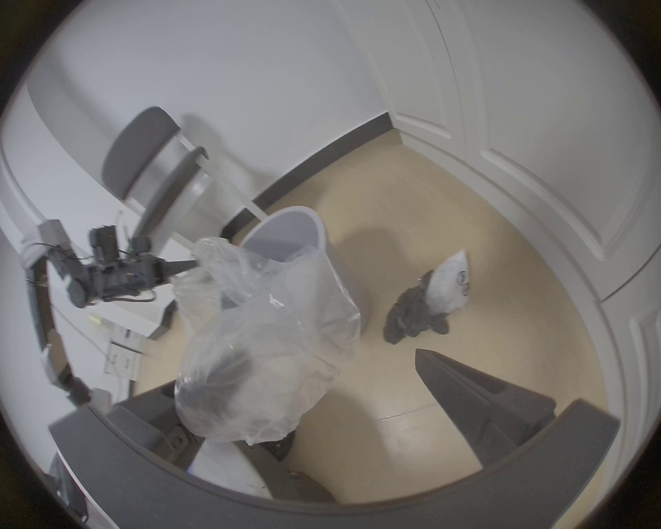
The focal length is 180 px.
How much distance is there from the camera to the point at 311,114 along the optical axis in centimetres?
64.5

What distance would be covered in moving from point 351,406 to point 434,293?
0.901ft

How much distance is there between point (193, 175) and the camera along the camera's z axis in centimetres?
35.1

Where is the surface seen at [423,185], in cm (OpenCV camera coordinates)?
(28.6, -24.5, 47.6)

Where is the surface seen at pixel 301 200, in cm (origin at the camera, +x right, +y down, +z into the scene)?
(-13.5, -30.3, 80.0)

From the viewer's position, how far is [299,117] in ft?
2.121

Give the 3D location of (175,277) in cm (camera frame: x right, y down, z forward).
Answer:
(-27.3, 2.1, 25.1)

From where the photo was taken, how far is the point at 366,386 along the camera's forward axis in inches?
12.12

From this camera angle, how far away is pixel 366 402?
0.953 ft

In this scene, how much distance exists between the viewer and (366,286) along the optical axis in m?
0.422

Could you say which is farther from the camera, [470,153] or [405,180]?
[405,180]

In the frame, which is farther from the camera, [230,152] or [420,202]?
[230,152]

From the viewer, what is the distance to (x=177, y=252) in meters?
0.728

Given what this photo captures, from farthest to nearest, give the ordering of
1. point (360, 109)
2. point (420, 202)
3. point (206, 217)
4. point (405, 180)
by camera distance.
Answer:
point (206, 217) → point (360, 109) → point (405, 180) → point (420, 202)

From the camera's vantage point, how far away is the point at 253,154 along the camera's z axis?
73.1cm

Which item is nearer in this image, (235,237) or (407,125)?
(407,125)

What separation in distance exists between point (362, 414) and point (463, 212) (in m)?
0.510

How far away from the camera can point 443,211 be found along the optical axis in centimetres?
40.3

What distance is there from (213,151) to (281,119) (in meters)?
0.355

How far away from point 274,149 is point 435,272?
2.812 feet

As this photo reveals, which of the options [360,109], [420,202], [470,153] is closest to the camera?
[470,153]

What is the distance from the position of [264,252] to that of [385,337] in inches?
11.21

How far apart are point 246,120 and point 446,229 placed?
88.4 centimetres
